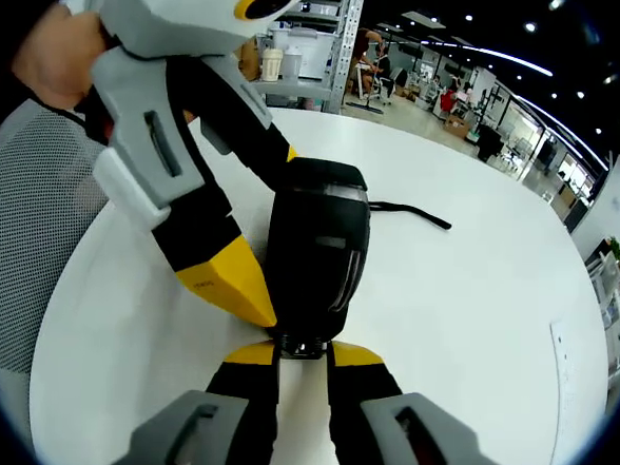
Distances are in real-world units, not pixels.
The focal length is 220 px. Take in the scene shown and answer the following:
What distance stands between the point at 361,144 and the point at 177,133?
0.30 m

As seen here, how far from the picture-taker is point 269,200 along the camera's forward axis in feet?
0.67

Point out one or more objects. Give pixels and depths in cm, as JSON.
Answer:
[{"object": "black tape measure", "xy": [318, 246], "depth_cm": 8.1}]

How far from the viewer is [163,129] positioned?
0.06 metres

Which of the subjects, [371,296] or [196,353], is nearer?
[196,353]

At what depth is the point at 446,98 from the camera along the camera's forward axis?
3408 millimetres

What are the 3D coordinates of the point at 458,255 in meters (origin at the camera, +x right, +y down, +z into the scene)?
(0.151, 0.023, 0.190)

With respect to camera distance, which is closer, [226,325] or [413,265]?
[226,325]

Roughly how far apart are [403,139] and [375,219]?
267 mm

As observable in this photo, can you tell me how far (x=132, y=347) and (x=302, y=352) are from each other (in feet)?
0.36

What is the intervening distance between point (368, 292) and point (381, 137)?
31.1 centimetres

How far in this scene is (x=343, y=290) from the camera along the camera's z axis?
84 millimetres

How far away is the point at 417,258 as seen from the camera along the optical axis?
0.588 ft

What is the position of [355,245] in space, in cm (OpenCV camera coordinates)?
(1.7, 0.5, 8.2)

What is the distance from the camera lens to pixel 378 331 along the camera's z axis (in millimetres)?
132

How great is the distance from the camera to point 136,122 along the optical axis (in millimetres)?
48

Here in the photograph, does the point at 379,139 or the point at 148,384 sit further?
the point at 379,139

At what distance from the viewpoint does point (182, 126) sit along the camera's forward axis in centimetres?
6.6
